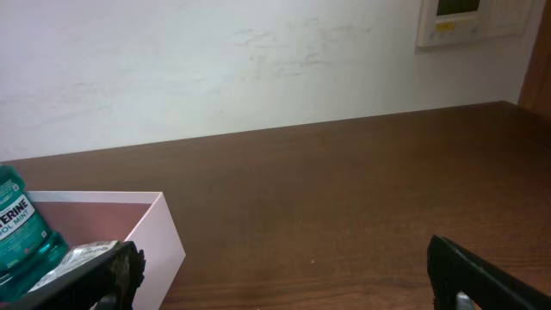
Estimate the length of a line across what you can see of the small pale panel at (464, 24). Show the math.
Actual size ≈ 22.0 cm
Opposite edges: (418, 24), (525, 24)
Apparent size = 525 - 418 = 107 px
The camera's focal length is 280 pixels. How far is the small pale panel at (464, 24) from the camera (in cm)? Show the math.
Depth = focal length × actual size / apparent size = 280 × 22.0 / 107 = 57.6 cm
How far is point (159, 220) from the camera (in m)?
0.276
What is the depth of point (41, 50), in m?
0.530
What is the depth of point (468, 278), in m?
0.073
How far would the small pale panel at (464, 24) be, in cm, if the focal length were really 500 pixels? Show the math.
Depth = focal length × actual size / apparent size = 500 × 22.0 / 107 = 102.8 cm
